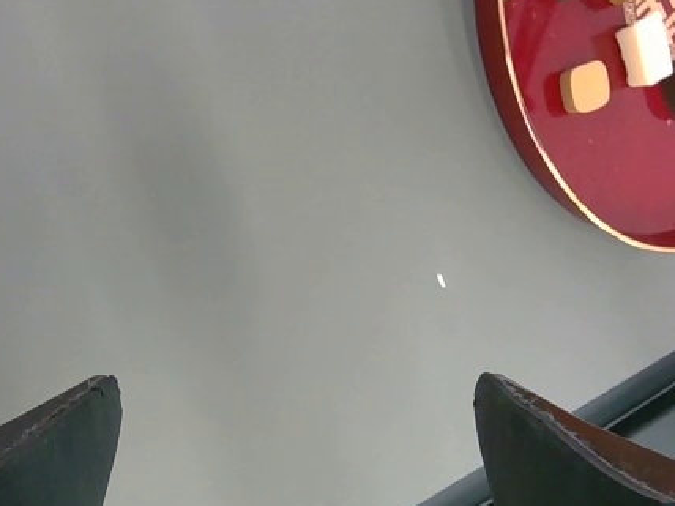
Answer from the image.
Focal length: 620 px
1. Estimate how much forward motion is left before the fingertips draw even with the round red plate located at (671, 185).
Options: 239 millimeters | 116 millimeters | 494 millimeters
239 millimeters
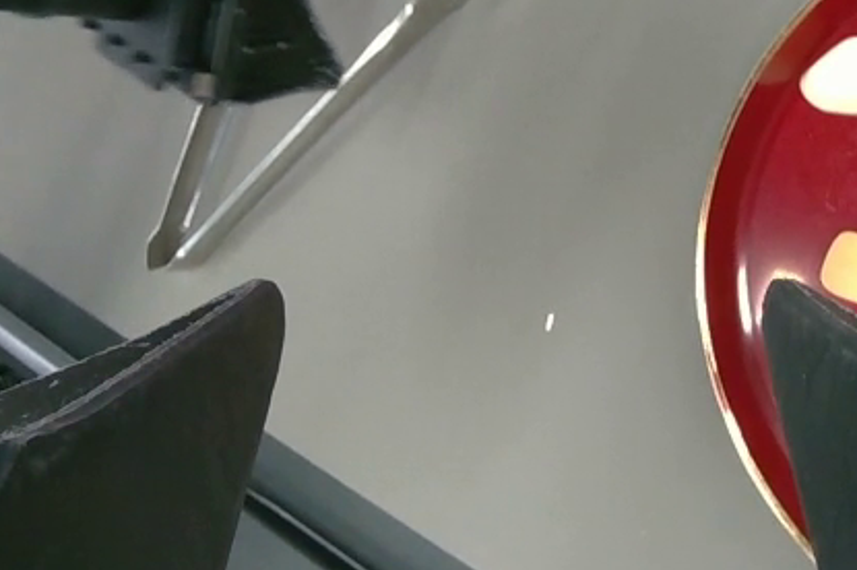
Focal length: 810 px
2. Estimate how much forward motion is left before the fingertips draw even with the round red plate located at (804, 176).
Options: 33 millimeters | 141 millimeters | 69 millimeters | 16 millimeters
141 millimeters
